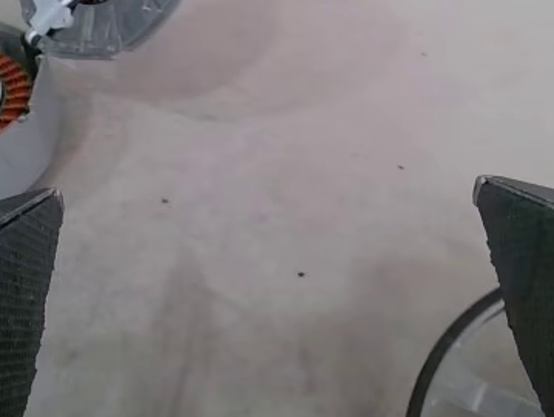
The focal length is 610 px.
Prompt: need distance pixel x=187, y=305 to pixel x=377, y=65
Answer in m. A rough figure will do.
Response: around 0.12 m

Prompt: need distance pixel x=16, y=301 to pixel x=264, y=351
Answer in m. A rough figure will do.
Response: around 0.08 m

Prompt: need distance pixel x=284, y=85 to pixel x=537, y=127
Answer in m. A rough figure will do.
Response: around 0.08 m

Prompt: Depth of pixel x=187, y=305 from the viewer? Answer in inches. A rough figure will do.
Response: around 6 in

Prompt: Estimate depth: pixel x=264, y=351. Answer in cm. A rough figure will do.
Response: around 15 cm

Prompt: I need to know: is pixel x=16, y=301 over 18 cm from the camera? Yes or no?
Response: no

